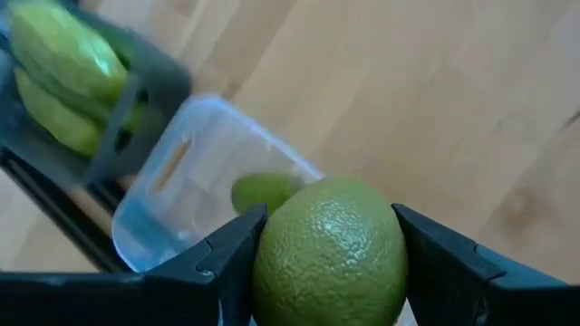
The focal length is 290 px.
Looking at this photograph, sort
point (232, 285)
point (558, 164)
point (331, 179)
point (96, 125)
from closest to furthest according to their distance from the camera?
point (232, 285) → point (331, 179) → point (558, 164) → point (96, 125)

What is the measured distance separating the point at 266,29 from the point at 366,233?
0.812 feet

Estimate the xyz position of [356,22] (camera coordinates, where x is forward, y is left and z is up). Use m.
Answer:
(0.251, -0.055, 0.124)

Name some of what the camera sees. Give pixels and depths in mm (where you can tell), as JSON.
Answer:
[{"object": "round green fruit", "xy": [328, 254], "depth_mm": 72}, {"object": "clear basket", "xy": [195, 172]}]

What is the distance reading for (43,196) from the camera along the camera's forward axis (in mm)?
337

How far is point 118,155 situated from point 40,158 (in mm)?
107

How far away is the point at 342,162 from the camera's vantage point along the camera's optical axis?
0.26 m

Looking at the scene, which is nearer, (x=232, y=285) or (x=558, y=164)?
(x=232, y=285)

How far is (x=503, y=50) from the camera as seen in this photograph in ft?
0.73

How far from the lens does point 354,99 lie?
251 mm

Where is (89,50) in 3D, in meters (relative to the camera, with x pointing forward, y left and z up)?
(0.239, 0.167, 0.095)

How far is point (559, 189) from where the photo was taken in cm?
21.3

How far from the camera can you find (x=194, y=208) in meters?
0.29

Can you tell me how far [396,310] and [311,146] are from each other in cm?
19.3

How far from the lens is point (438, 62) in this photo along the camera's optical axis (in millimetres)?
234

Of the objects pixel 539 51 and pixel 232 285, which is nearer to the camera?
pixel 232 285

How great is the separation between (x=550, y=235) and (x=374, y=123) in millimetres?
153

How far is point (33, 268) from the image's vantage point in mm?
347
